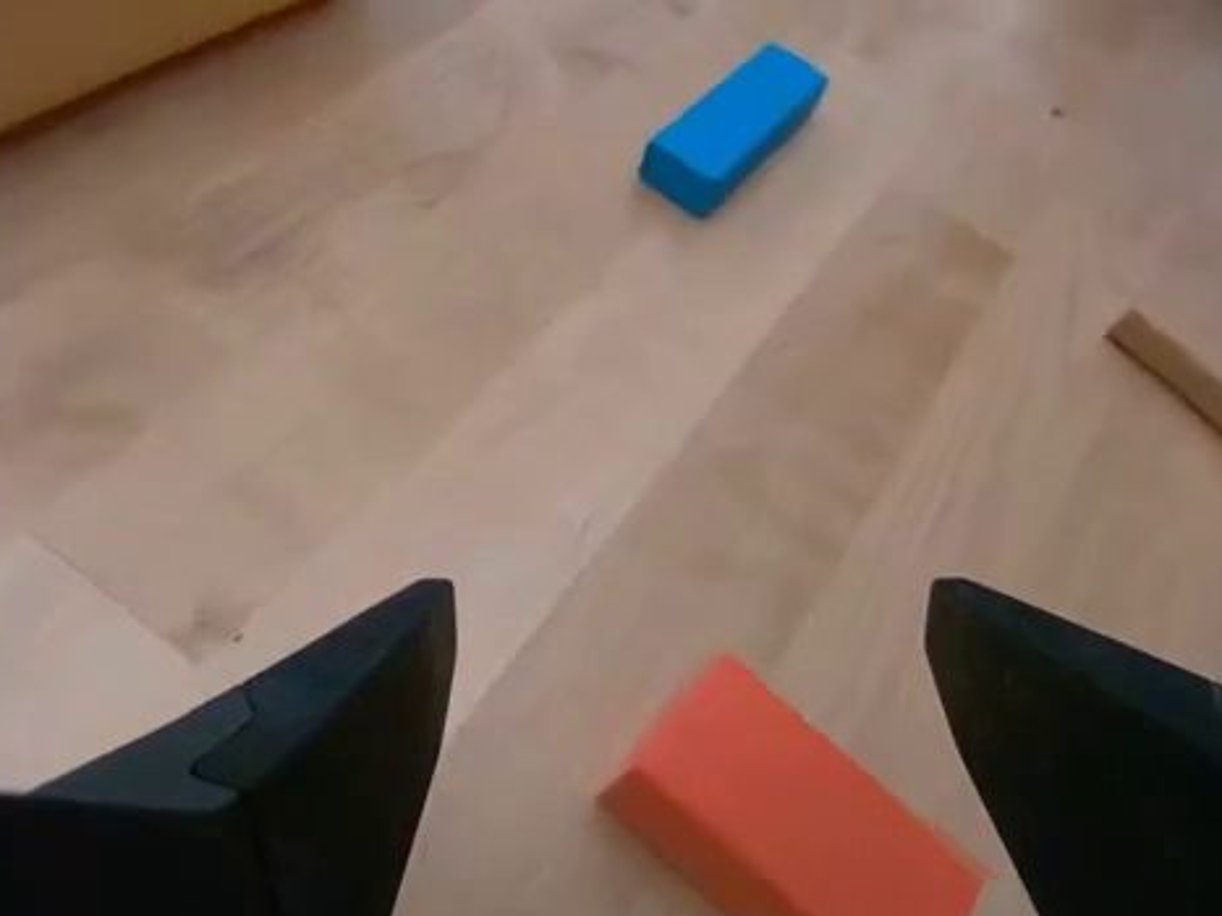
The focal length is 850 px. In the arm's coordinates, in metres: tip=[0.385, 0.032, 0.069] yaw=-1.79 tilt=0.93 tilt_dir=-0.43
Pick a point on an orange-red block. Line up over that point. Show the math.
Orange-red block: pixel (747, 799)
Going straight down, the gripper lands at: (558, 761)
Offset right in the image ≈ 0.026 m
Offset up in the image ≈ -0.012 m
Image right, in the arm's axes = (cos(yaw), sin(yaw)) = (cos(-1.79), sin(-1.79)) = (-0.217, -0.976)
Image up, in the arm's axes = (-sin(yaw), cos(yaw)) = (0.976, -0.217)
Move = offset right · image right + offset up · image up = 0.026 · (-0.217, -0.976) + (-0.012) · (0.976, -0.217) = (-0.017, -0.023) m
Goal = tip + move = (0.385, 0.032) + (-0.017, -0.023) = (0.368, 0.009) m
Distance to move = √((-0.017)² + (-0.023)²) = 0.029 m
Lined up to begin with (within 0.02 m)? 0.029 ≥ 0.02, so no
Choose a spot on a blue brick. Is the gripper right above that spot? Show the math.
Blue brick: pixel (736, 126)
Going straight down, the gripper lands at: (558, 761)
Offset right in the image ≈ 0.043 m
Offset up in the image ≈ 0.183 m
Image right, in the arm's axes = (cos(yaw), sin(yaw)) = (cos(-1.79), sin(-1.79)) = (-0.217, -0.976)
Image up, in the arm's axes = (-sin(yaw), cos(yaw)) = (0.976, -0.217)
Move = offset right · image right + offset up · image up = 0.043 · (-0.217, -0.976) + 0.183 · (0.976, -0.217) = (0.169, -0.082) m
Goal = tip + move = (0.385, 0.032) + (0.169, -0.082) = (0.554, -0.050) m
Distance to move = √(0.169² + (-0.082)²) = 0.188 m
Lined up (within 0.02 m)? 0.188 ≥ 0.02, so no
